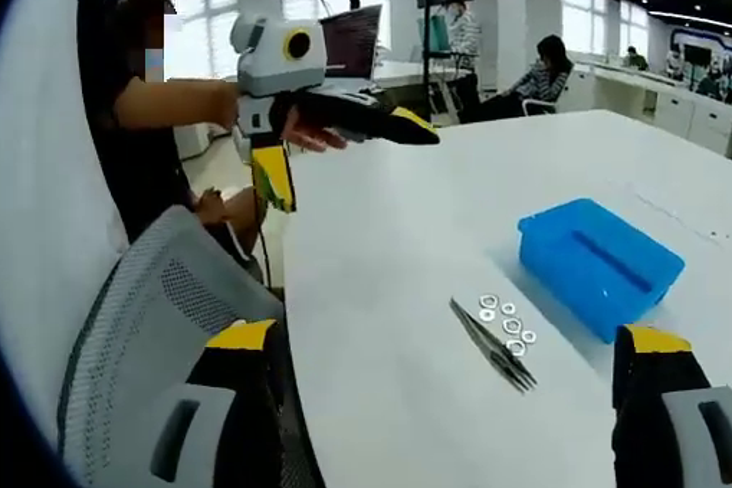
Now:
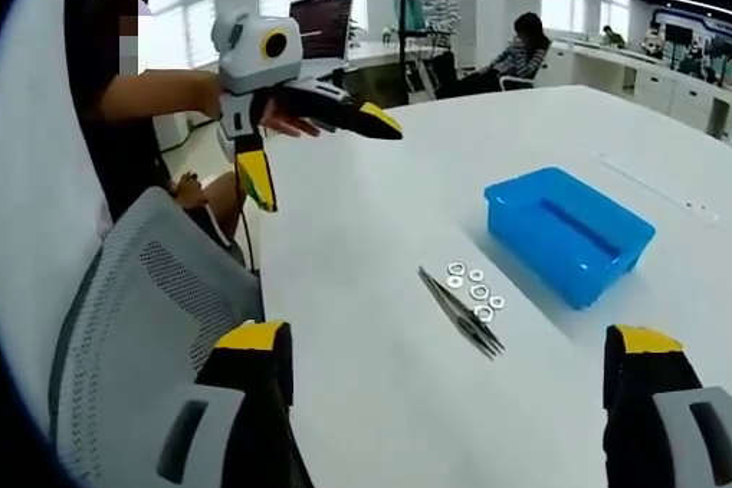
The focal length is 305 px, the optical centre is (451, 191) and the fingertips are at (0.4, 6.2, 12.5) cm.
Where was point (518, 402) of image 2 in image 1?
[547, 435]
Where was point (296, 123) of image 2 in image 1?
[321, 135]
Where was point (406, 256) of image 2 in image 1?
[436, 286]
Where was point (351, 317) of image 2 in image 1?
[379, 345]
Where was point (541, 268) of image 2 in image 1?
[572, 302]
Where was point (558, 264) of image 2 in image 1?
[589, 297]
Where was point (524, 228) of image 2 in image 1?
[556, 260]
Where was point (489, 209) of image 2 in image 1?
[522, 241]
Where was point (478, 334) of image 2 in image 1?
[510, 368]
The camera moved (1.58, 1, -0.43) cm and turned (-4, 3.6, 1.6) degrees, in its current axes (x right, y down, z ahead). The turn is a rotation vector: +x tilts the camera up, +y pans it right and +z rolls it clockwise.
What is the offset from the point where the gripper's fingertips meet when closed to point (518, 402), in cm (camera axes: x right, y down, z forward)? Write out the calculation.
Same point in image 1: (547, 435)
Lens distortion: too large to triangulate
Estimated depth: about 18.2 cm
Right of the camera: about 4.9 cm
Down from the camera: about 15.6 cm
From the fingertips = (right, down, depth) - fingertips = (4.9, 15.6, 18.2) - (0.4, 6.2, 12.5) = (4.5, 9.4, 5.7) cm
If I closed now, would that point be between the fingertips? no
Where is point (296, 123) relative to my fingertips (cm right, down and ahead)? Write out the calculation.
Same point in image 1: (321, 135)
Lens distortion: too large to triangulate
Estimated depth: about 28.0 cm
Right of the camera: about -16.0 cm
Down from the camera: about -7.0 cm
From the fingertips = (right, down, depth) - fingertips = (-16.0, -7.0, 28.0) - (0.4, 6.2, 12.5) = (-16.4, -13.2, 15.5) cm
If I closed now, would that point be between the fingertips? no
